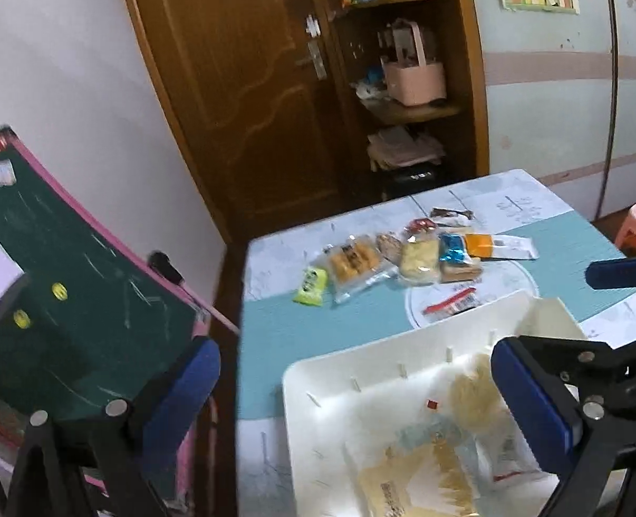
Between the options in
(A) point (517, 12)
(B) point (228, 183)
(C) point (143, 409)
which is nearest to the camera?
(C) point (143, 409)

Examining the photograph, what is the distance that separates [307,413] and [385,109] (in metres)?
1.067

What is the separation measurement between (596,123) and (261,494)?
1.596m

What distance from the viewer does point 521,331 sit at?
340 mm

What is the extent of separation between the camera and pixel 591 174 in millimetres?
1046

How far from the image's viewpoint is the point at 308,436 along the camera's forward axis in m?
0.311

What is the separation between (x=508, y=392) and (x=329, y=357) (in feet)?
0.847

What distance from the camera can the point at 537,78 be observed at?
0.799 meters

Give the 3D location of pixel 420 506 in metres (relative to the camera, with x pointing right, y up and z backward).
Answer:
(0.084, -0.226, -0.219)

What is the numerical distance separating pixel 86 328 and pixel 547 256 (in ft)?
2.611

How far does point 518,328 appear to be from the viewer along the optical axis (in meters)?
0.341

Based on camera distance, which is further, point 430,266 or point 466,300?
point 430,266

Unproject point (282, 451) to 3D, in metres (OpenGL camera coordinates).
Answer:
(-0.047, -0.227, -0.333)

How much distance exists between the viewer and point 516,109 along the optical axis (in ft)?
2.879

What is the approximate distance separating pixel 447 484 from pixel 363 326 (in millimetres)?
252

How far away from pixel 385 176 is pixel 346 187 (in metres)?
0.394

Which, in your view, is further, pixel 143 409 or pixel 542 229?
pixel 542 229

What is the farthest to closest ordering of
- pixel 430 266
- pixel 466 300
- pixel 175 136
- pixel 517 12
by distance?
1. pixel 175 136
2. pixel 517 12
3. pixel 430 266
4. pixel 466 300

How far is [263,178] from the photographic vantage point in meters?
1.655

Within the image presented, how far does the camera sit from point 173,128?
1410mm

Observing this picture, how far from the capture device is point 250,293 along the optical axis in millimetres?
569

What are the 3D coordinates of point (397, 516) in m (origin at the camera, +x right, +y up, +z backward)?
(0.064, -0.236, -0.220)

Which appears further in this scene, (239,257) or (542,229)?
(239,257)
